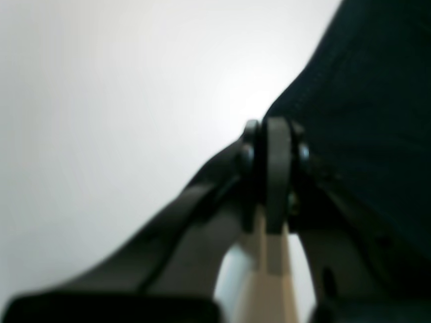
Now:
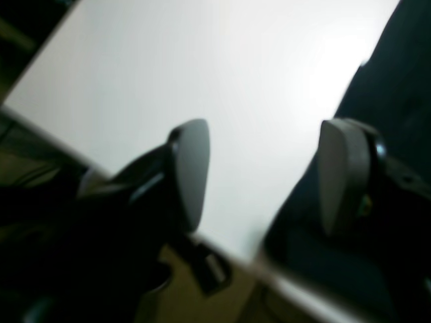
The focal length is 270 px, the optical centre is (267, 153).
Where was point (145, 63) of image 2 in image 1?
out of view
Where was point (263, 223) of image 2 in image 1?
out of view
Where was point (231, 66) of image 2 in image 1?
out of view
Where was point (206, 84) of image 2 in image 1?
out of view
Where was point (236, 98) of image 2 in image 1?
out of view
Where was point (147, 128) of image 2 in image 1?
out of view
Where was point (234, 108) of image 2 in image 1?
out of view
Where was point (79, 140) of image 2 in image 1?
out of view
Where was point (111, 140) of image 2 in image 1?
out of view
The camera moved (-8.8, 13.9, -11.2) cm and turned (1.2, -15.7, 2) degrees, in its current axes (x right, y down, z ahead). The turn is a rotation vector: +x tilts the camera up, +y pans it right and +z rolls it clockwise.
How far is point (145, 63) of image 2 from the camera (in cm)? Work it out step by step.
Match in image 1: out of view, so can't triangulate
Depth ≈ 23.7 cm
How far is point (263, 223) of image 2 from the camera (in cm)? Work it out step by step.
Match in image 1: out of view, so can't triangulate
Depth ≈ 19.2 cm
